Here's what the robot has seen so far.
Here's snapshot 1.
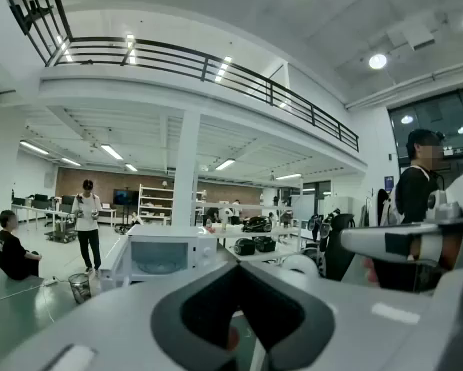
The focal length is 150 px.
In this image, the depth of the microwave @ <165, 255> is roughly three feet.
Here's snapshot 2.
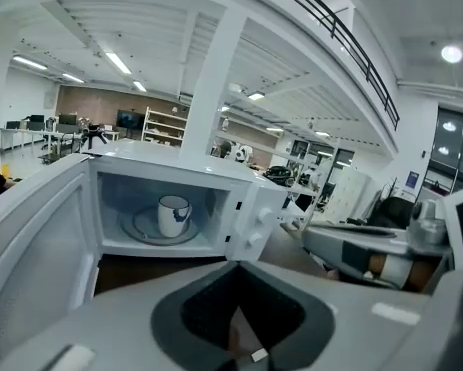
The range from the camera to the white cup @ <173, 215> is one foot.
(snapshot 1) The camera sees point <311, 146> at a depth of nine feet.
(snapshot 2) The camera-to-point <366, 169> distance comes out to thirteen feet.
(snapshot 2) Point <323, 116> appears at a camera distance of eleven feet.
